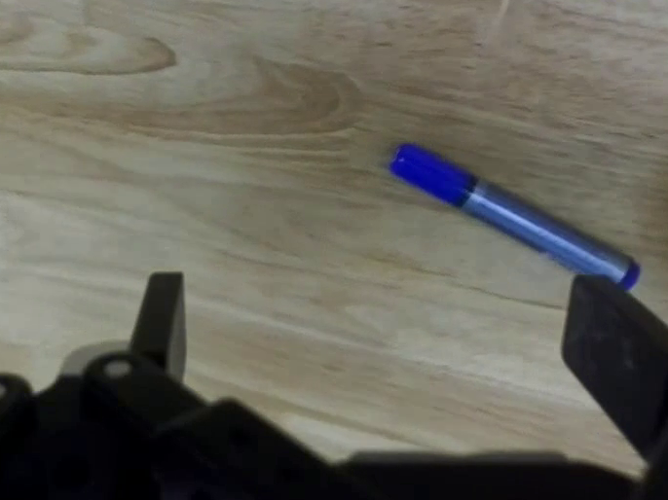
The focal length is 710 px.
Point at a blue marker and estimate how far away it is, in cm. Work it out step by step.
Location: (515, 217)
Edges: (394, 153), (636, 282)
Size in the image = sqrt((636 - 394)^2 + (282 - 153)^2) = 274 px
True size: about 12.8 cm
Distance = focal length * true size / size in the image = 710 * 12.8 / 274 = 33.2 cm
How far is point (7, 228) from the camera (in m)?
0.419
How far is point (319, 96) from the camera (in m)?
0.351
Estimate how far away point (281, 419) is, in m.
0.429
